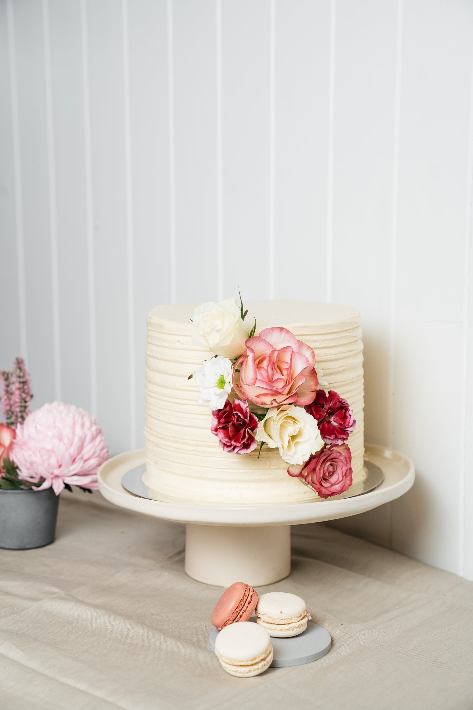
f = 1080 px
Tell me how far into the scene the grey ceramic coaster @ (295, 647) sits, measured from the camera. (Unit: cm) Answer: The camera is 90.9 centimetres from the grey ceramic coaster @ (295, 647).
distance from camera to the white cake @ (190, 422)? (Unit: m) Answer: Maybe 0.972 metres.
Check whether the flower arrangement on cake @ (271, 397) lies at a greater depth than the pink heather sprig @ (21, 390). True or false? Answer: false
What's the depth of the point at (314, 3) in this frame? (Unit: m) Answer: Estimated at 1.135 metres.
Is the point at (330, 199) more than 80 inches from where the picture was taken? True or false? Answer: false
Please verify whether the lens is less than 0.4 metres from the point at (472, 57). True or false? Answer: false
